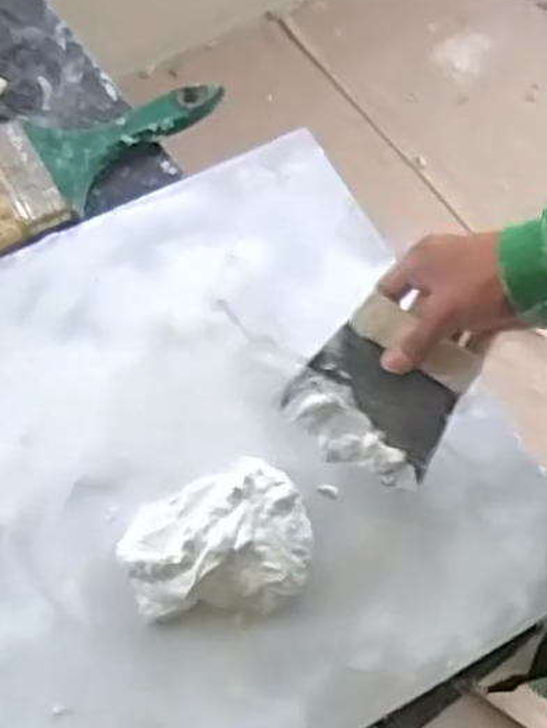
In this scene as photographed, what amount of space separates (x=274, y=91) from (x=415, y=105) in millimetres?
271

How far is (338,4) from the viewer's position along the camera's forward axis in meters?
1.825

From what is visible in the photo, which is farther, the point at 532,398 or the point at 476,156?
the point at 476,156

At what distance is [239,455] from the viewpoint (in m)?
0.601

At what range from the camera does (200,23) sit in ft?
5.860

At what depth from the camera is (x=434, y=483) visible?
1.937 feet

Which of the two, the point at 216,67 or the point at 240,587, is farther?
the point at 216,67

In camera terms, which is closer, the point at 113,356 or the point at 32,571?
the point at 32,571

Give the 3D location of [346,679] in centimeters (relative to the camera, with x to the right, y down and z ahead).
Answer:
(4.5, 19.7, 53.8)

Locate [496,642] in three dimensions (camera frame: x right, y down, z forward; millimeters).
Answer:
(141, 177, 544)

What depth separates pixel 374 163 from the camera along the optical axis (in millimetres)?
1709

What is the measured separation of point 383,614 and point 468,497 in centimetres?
9.8

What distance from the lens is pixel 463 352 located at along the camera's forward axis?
22.08 inches

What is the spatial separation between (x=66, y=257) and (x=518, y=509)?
0.369 metres

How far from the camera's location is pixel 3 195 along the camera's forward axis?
0.688 meters

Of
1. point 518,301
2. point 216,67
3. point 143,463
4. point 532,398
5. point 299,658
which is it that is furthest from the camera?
point 216,67

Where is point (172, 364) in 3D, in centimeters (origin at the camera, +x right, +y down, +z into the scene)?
(-6.9, 0.2, 63.6)

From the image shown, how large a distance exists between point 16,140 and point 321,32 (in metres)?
1.215

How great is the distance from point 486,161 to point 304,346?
4.118ft

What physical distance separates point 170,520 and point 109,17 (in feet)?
4.513

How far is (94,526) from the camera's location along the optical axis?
58.6cm

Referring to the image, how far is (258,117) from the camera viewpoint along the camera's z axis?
176.1cm

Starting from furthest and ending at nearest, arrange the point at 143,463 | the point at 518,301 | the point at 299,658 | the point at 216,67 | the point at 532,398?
the point at 216,67, the point at 532,398, the point at 143,463, the point at 299,658, the point at 518,301
